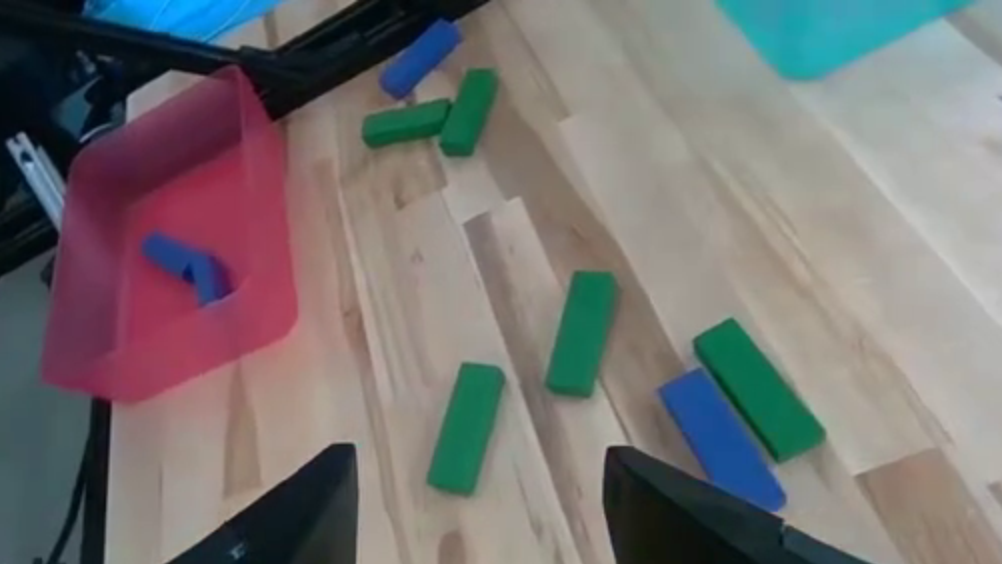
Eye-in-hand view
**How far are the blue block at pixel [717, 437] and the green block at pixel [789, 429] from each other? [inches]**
About 1.3 inches

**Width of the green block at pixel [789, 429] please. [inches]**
About 1.0 inches

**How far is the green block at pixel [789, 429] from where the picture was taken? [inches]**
About 12.0 inches

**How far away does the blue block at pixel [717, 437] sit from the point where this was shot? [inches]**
About 12.4 inches

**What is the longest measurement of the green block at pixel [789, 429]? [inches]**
About 2.9 inches

